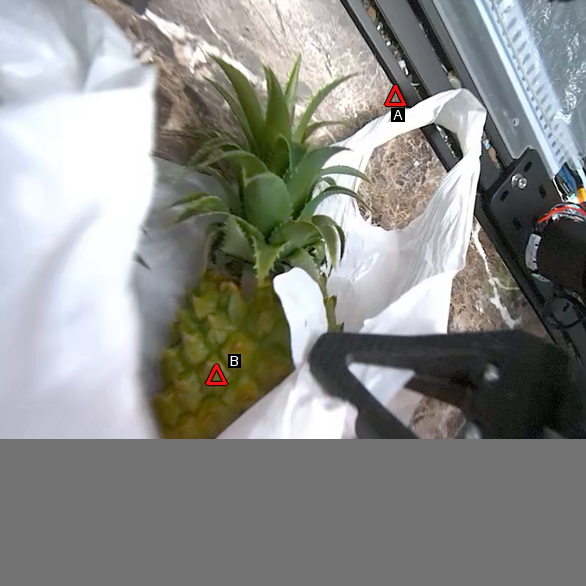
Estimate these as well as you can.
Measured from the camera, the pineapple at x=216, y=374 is 0.19 metres away.
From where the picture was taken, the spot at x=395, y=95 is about 0.29 metres away.
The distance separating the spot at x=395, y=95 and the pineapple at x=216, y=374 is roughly 0.21 metres.
